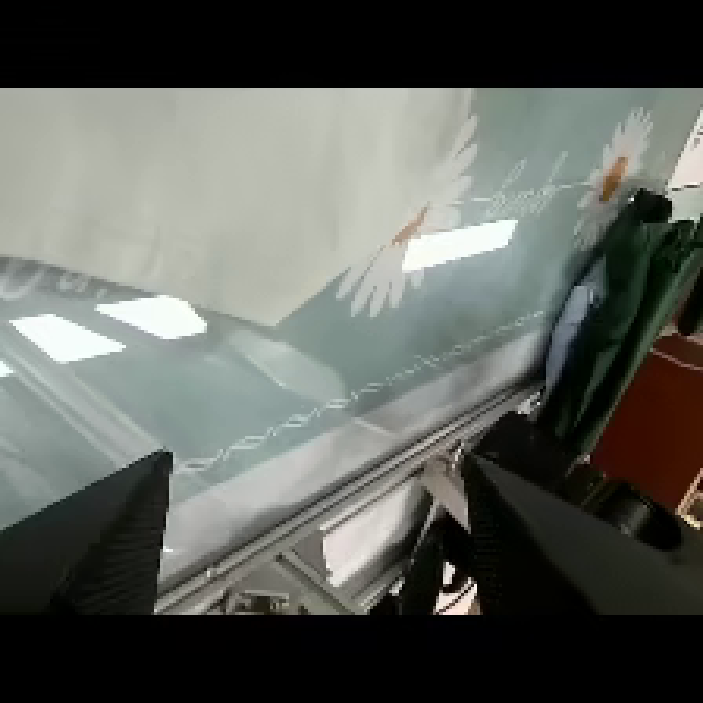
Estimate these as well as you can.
1. How far is the spot at pixel (447, 202) from me, looking through this camera? Answer in a sentence.
Seen from the camera, the spot at pixel (447, 202) lies at a depth of 0.408m.
2. How far is the spot at pixel (393, 218) from me, looking through this camera? Answer in a sentence.
Seen from the camera, the spot at pixel (393, 218) lies at a depth of 0.371m.
3. How far is the spot at pixel (61, 393) from me, looking through this camera? Answer in a sentence.
Seen from the camera, the spot at pixel (61, 393) lies at a depth of 0.253m.
4. How far is the spot at pixel (167, 302) from me, looking through this camera? Answer in a sentence.
Seen from the camera, the spot at pixel (167, 302) lies at a depth of 0.274m.
5. How far is the spot at pixel (349, 305) from me, looking through this camera? Answer in a sentence.
Seen from the camera, the spot at pixel (349, 305) lies at a depth of 0.376m.
6. How far is the spot at pixel (422, 321) from me, looking through this camera? Answer in a sentence.
Seen from the camera, the spot at pixel (422, 321) lies at a depth of 0.451m.
7. Range to the spot at pixel (459, 349)? Answer in a sentence.
The spot at pixel (459, 349) is at a depth of 0.521m.
